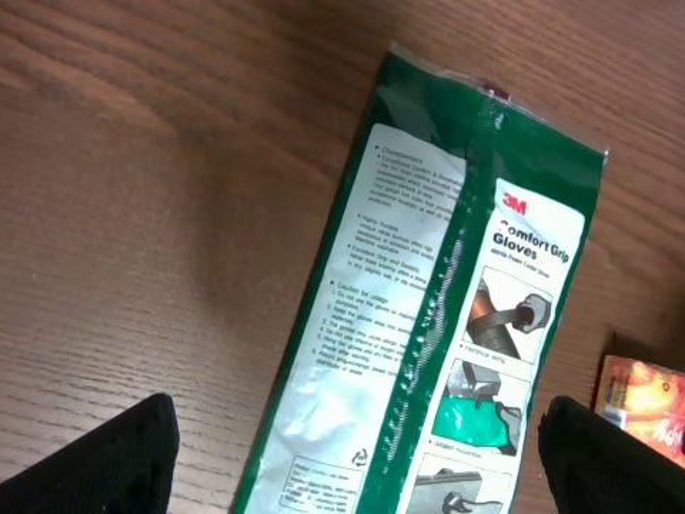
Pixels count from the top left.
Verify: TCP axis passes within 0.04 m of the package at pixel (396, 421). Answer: no
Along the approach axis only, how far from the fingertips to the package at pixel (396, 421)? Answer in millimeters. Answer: 91 mm
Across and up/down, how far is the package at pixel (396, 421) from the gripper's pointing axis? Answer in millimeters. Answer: right by 19 mm, down by 93 mm
